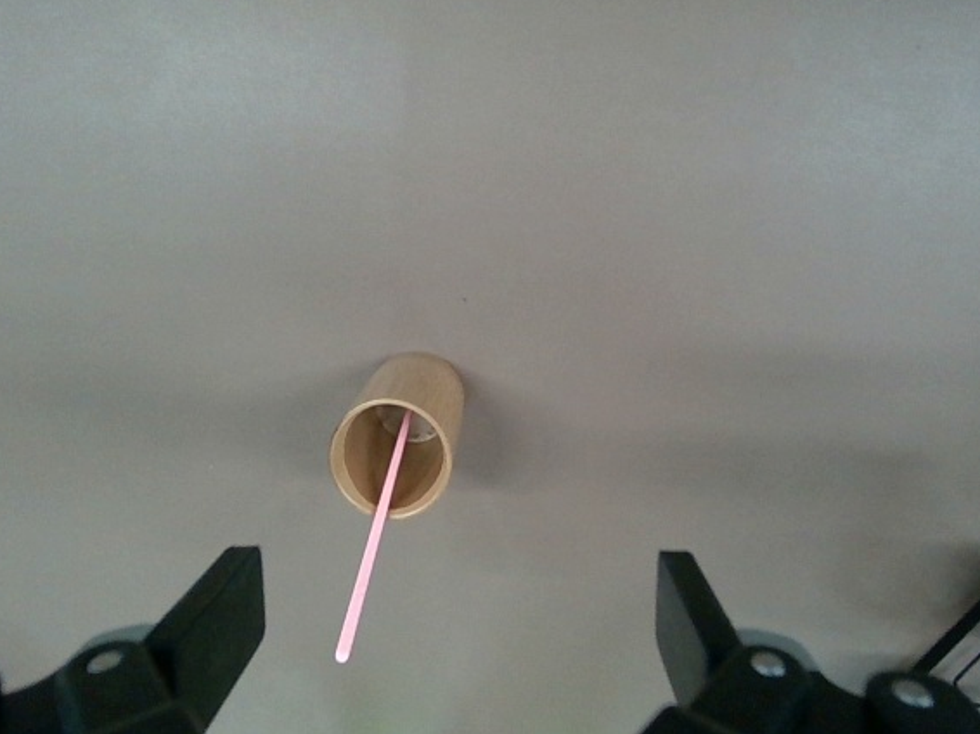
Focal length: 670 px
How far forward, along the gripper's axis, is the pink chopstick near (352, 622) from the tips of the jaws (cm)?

20 cm

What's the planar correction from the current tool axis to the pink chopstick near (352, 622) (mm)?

left by 77 mm / down by 132 mm

